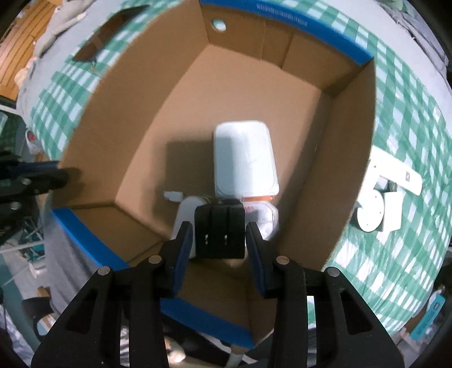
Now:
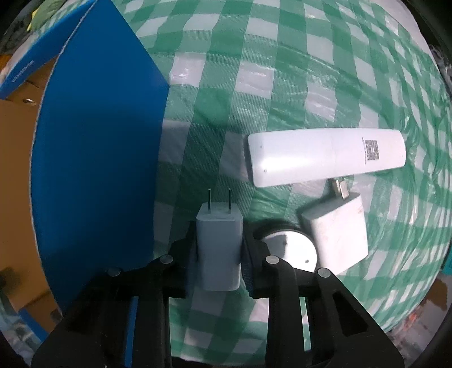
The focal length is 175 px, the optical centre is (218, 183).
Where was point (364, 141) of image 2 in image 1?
[405, 170]
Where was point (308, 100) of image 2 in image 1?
[388, 140]
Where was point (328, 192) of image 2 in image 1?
[386, 189]
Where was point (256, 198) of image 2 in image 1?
hidden
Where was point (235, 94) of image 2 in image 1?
hidden
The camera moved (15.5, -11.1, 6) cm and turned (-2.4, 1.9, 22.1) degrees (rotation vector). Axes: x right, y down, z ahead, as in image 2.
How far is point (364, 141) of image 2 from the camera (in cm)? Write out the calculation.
In image 1: (405, 170)
Lens distortion: too large to triangulate
Depth ≈ 11.5 cm
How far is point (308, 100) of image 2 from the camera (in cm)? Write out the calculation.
In image 1: (388, 140)
Lens distortion: too large to triangulate
Depth ≈ 12.6 cm
